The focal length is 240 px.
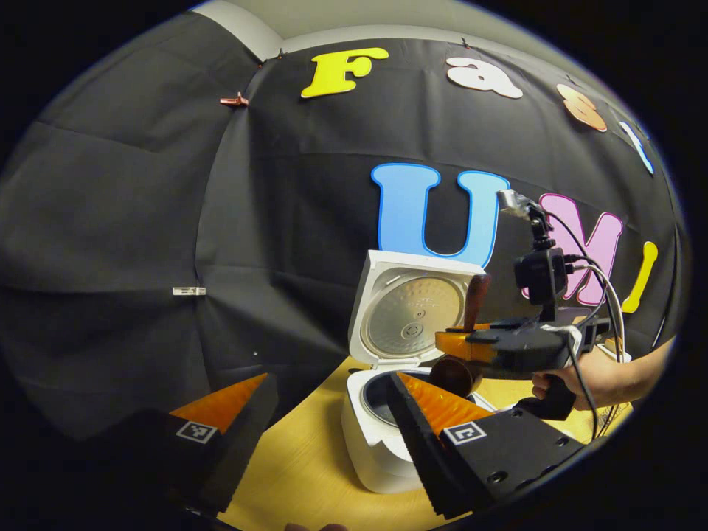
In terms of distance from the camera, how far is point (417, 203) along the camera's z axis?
1.732 feet

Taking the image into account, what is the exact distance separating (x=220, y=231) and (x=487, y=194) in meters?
0.714

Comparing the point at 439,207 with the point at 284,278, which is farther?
the point at 284,278

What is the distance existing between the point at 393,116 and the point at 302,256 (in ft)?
1.668

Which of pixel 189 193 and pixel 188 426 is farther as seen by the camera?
pixel 189 193

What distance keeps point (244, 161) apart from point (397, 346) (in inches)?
27.92

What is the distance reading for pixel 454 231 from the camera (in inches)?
20.43

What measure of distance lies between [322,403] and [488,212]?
0.640 metres

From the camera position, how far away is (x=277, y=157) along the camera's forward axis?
0.602 metres

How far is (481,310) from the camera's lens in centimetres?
54.3

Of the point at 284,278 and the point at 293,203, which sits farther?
the point at 284,278

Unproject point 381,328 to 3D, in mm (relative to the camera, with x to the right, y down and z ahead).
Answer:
(51, 127, 404)

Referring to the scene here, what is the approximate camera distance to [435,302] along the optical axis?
1.308 feet

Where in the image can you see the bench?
(305, 473)

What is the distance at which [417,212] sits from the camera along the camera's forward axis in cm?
53.3

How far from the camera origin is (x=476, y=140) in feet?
1.479

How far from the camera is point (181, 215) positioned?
49.0 cm

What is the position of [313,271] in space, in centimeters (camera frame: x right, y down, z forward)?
(-11.5, 2.0, 65.5)
